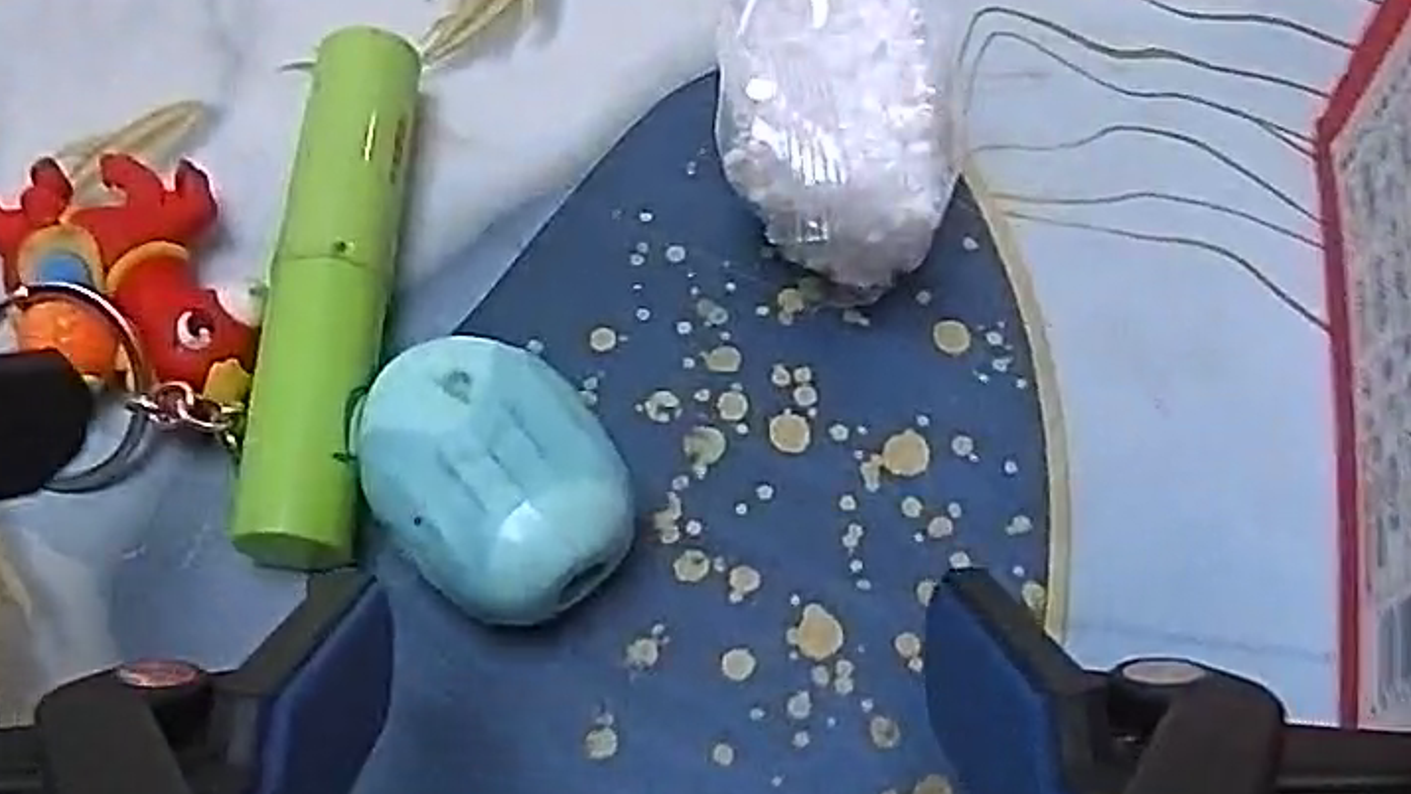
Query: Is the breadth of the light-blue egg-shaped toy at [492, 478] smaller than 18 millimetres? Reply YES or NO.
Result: NO
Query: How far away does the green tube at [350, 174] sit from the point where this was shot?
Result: 20.9 centimetres
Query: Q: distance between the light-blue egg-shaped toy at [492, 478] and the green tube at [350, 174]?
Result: 5.3 centimetres
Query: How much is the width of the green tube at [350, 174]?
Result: 1.7 centimetres
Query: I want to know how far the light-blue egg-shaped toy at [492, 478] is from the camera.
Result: 18.2 centimetres
